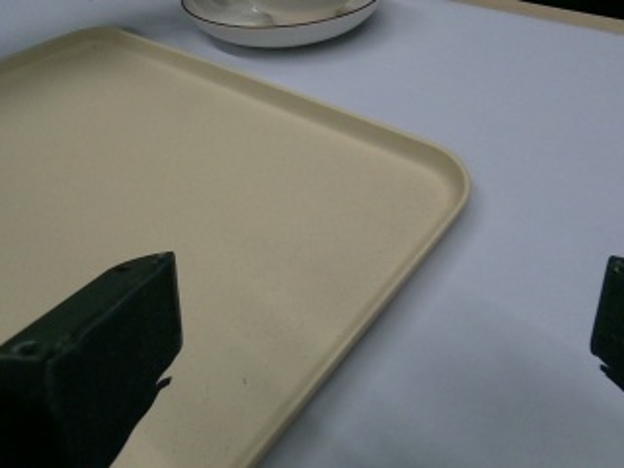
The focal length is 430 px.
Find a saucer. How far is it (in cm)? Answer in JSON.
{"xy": [221, 24], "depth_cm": 33.1}
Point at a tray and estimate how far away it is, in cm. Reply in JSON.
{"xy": [117, 153], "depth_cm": 26.4}
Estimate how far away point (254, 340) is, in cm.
17.3
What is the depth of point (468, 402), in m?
0.155
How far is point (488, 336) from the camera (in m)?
0.173
